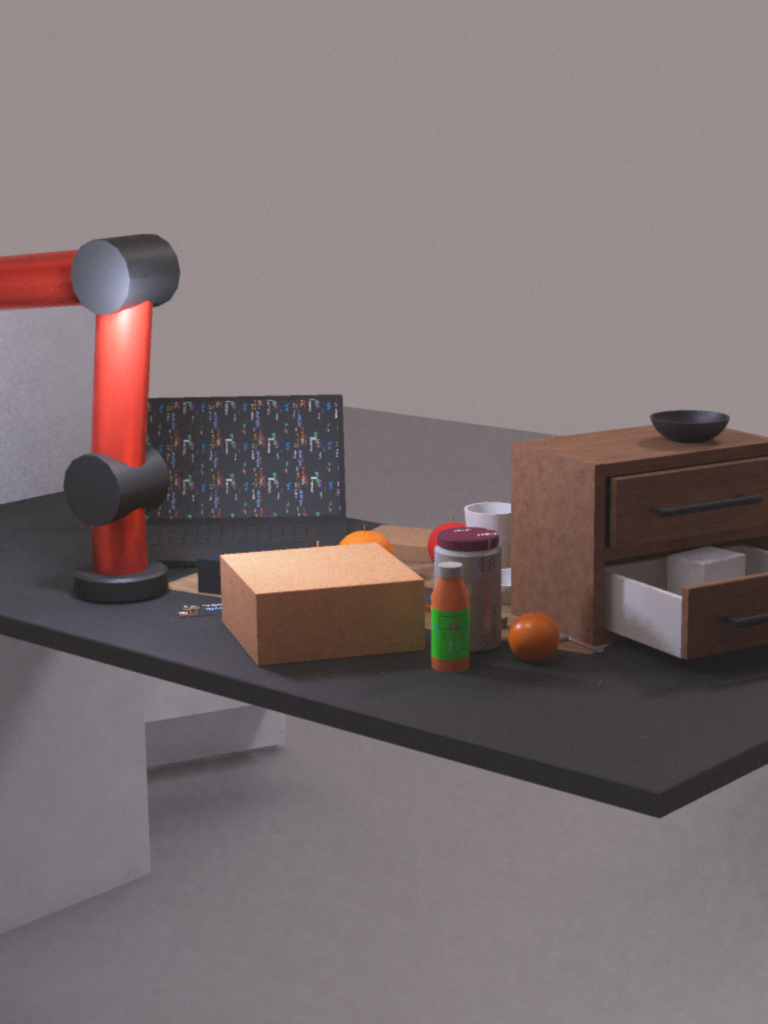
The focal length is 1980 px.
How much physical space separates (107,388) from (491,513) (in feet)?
1.919

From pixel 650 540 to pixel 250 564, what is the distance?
51.5 centimetres

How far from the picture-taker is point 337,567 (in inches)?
100.16

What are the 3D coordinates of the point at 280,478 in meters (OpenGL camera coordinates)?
(-0.167, 0.054, -3.190)

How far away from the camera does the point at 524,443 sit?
2603 mm

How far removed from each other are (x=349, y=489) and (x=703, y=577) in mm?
4786

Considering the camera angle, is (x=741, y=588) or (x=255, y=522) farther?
(x=255, y=522)

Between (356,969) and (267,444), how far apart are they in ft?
2.994

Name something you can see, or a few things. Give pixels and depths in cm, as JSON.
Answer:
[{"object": "bowl", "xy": [689, 425], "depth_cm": 255.8}, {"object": "jar", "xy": [476, 580], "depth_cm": 245.5}]

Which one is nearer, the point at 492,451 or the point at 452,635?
the point at 452,635

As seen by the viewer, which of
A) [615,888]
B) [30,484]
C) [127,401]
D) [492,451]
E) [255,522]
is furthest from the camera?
[492,451]

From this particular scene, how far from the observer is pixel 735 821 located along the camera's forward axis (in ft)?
13.142

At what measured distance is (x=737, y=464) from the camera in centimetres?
255.8

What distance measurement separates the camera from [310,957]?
341.2 cm

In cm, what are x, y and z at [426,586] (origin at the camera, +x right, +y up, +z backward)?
(6.0, -10.6, -280.9)

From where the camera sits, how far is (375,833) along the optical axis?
396.5cm

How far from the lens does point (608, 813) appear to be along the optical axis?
4.057 m

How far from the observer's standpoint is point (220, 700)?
4.228 meters
